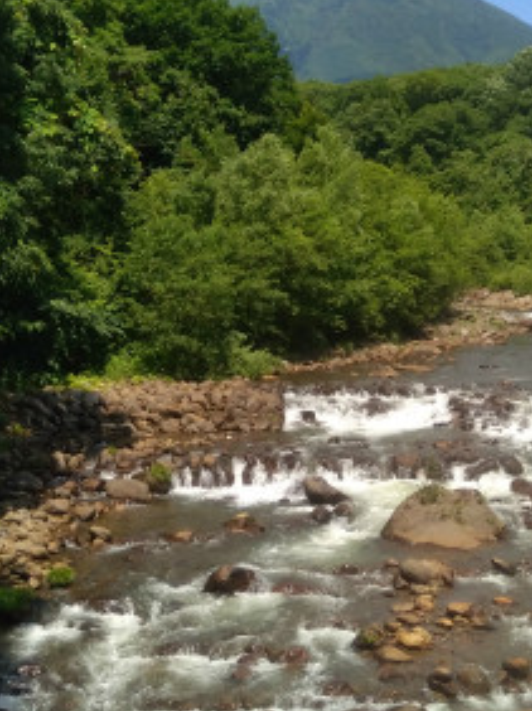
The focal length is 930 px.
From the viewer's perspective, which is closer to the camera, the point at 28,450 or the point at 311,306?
the point at 28,450

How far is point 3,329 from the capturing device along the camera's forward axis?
21.7 metres

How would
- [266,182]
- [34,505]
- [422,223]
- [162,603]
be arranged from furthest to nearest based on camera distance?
1. [422,223]
2. [266,182]
3. [34,505]
4. [162,603]

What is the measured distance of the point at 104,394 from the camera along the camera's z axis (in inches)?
922

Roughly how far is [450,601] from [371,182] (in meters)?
27.8

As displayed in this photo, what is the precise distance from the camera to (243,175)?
32483 mm

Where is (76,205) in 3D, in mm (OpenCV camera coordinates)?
(-5021, -4076, 25540)

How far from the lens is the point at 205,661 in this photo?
1233cm

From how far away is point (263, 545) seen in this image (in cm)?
1605

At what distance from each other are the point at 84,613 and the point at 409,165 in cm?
6735

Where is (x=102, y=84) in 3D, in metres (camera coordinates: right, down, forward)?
(-5.91, -9.93, 34.25)

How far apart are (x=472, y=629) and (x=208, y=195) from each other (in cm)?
2206

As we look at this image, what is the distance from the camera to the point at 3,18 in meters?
18.3

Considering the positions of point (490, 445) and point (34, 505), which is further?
point (490, 445)

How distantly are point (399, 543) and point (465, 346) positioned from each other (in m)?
19.8

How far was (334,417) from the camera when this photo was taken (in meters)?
23.3

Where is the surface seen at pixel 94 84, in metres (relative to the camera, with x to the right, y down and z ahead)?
(-5.95, -9.54, 32.96)

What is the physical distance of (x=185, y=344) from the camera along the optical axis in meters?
26.9

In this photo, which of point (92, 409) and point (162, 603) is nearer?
point (162, 603)

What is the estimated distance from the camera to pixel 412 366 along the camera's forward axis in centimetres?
3019

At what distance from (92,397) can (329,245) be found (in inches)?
464

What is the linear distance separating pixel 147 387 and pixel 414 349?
12374 mm

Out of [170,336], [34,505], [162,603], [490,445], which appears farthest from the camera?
[170,336]
